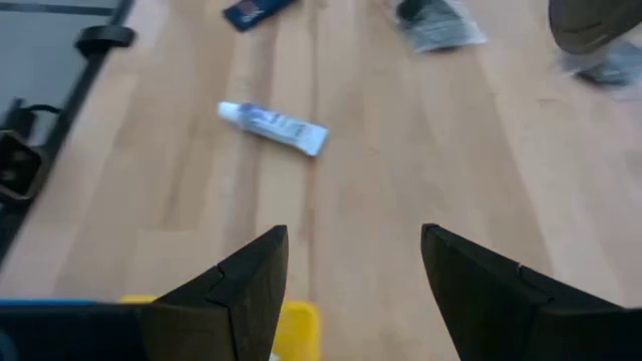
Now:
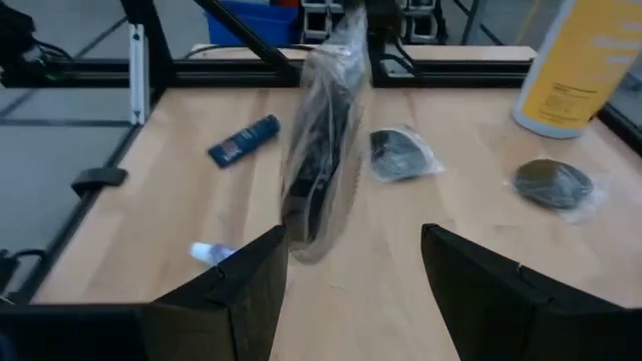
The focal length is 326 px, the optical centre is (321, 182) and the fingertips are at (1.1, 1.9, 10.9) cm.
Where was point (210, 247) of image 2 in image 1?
[238, 106]
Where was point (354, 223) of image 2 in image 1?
[390, 95]
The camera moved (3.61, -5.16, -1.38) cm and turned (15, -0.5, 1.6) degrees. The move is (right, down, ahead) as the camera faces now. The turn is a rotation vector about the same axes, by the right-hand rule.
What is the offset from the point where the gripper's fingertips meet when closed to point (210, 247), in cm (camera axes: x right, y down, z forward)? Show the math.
In image 1: (238, 106)
Lens distortion: small
Corrected for the turn = (238, 106) rotated by (-15, 0.5, -1.6) degrees = (242, 195)
Shift in y = 195 − 247 = -52 px
Pixels from centre = 195 − 182 = 13 px
Depth = (focal length × move down − pixels from centre × move ahead) ÷ shift = (326 × (-5.16) − 13 × (-1.38)) ÷ (-52) = (-1682.16 − (-17.94)) ÷ (-52) = -1664.22 ÷ (-52) = 32.0 cm
Right of the camera = (x − centre x) × depth ÷ focal length = (210 − 321) × 32.0 ÷ 326 = -10.9 cm
Down from the camera = (y − centre y) × depth ÷ focal length = (247 − 182) × 32.0 ÷ 326 = 6.4 cm
Offset = (right, down, depth) − fingertips = (-10.9, 6.4, 32.0) − (1.1, 1.9, 10.9) = (-12.0, 4.5, 21.1) cm
Would the fingertips close on that exact spot? no
